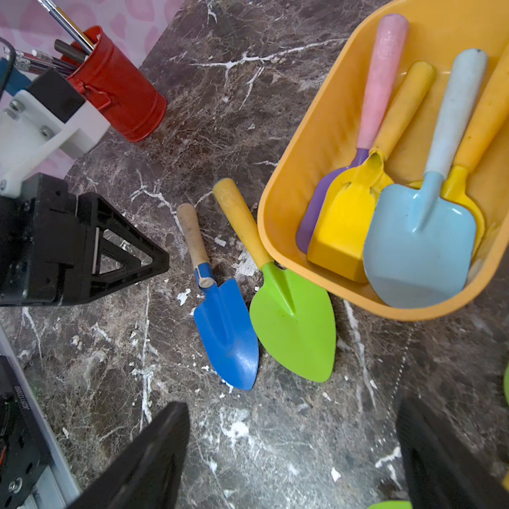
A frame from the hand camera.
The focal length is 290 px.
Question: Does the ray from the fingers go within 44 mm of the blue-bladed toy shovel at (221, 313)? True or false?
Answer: false

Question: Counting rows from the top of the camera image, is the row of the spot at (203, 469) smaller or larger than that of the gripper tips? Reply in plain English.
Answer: The row number is larger for the spot at (203, 469).

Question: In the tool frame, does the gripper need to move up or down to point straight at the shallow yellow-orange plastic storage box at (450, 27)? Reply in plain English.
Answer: The gripper should go up.

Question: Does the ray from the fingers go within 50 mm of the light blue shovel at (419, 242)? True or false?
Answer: false

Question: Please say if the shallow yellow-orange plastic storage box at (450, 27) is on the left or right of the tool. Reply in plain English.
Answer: I'd say right.

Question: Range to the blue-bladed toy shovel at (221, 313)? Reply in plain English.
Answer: Looks like 282 mm.

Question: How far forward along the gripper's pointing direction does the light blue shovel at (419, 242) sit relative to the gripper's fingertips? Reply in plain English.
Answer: It's 128 mm.

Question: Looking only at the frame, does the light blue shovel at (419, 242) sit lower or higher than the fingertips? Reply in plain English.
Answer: In the frame, the light blue shovel at (419, 242) appears higher than the fingertips.

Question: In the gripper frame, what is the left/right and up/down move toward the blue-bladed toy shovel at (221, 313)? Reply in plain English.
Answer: Move 67 mm to the left and 86 mm down.

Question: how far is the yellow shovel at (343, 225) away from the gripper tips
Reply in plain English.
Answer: 170 mm, roughly.

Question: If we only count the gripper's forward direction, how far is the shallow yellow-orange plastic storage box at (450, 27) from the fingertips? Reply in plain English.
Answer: Looks like 235 mm.

